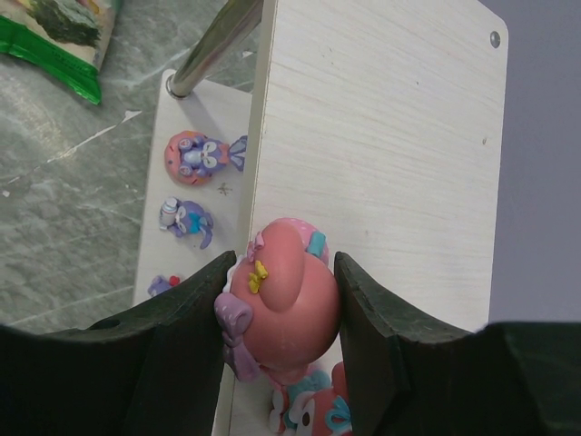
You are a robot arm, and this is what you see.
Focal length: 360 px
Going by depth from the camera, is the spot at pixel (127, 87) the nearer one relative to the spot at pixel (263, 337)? No
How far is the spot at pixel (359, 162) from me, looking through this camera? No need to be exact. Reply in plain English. I'd say 19cm.
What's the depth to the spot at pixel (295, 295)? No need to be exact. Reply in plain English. About 11cm.
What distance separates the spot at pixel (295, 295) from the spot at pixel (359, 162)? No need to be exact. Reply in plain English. Approximately 10cm.
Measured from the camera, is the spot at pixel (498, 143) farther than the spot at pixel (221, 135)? No
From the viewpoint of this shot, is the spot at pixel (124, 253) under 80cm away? Yes
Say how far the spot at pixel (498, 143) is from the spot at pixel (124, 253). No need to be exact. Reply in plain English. About 42cm.
